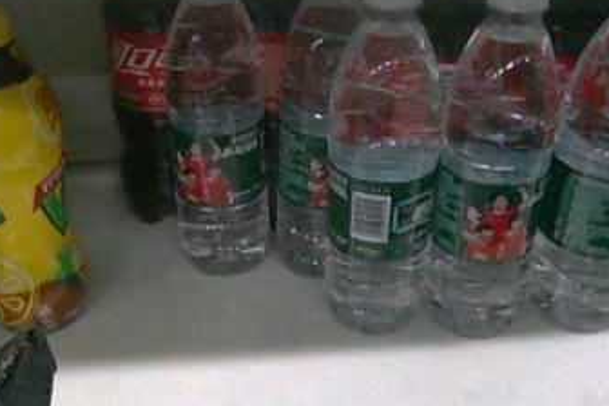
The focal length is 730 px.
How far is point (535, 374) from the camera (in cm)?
43.0
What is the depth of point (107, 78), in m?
0.58
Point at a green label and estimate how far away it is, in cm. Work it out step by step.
Pixel: (379, 218)
Opposite edges: (328, 213), (429, 218)
Span in pixels = √((429 − 328)² + (218 − 213)²) = 101 px
True span ≈ 5.9 cm
Distance from the camera = focal length × true span / span in pixels = 730 × 5.9 / 101 = 42.6 cm
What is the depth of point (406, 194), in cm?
40.4
